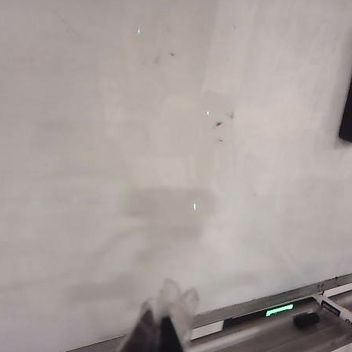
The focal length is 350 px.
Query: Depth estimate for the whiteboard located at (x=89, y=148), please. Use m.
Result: 0.265
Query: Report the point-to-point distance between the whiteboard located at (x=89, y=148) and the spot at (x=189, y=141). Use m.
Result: 0.085
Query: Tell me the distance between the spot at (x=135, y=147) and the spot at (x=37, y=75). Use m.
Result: 0.086
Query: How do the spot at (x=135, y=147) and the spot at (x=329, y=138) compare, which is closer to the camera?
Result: spot at (x=135, y=147)
